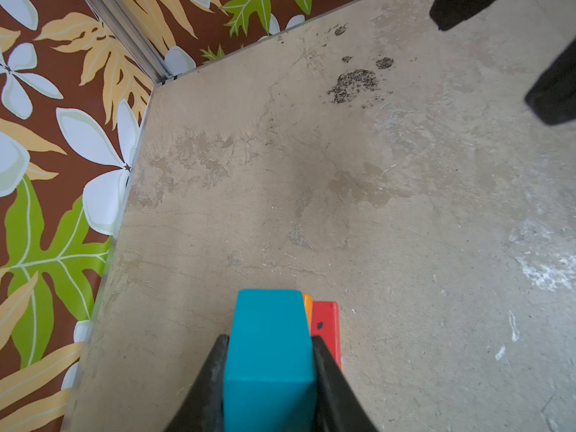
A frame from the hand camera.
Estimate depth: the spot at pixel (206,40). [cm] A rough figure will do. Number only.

46

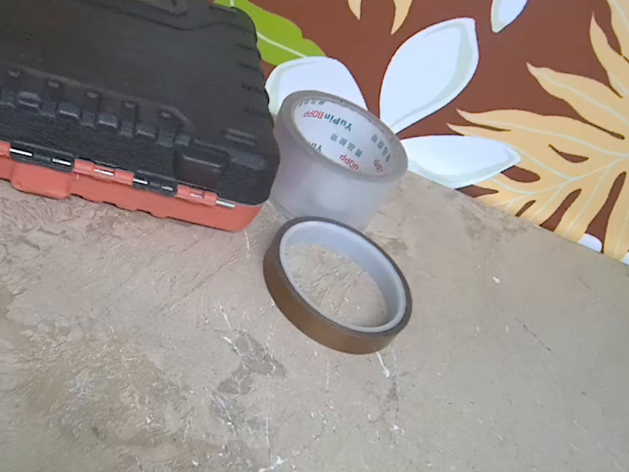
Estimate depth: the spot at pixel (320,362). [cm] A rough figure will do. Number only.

31

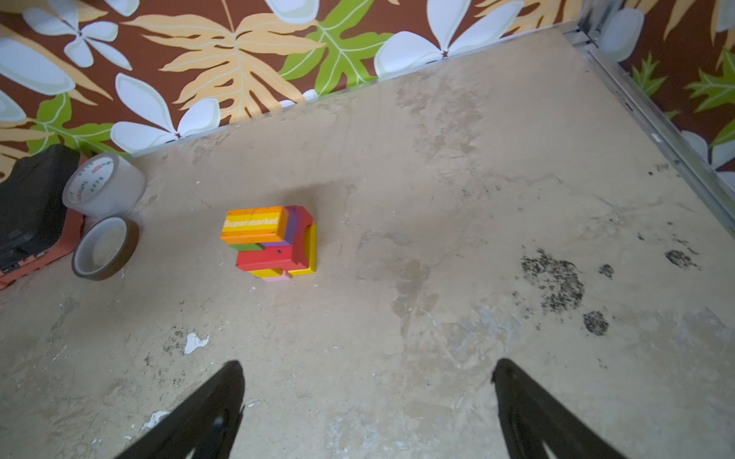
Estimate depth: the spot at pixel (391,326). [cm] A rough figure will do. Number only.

26

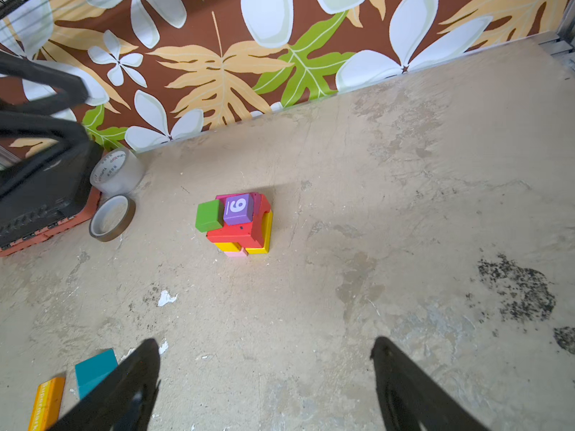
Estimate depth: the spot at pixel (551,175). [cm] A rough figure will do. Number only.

28

